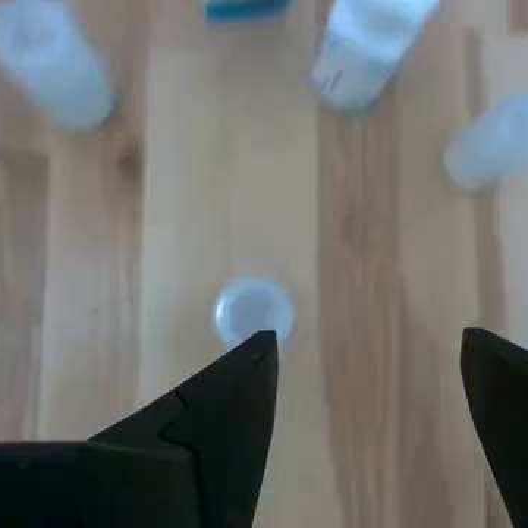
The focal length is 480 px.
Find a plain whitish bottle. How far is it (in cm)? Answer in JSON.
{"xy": [43, 52], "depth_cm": 17.7}
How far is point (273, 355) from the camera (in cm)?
9.8
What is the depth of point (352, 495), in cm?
24.0
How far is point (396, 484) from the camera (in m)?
0.24
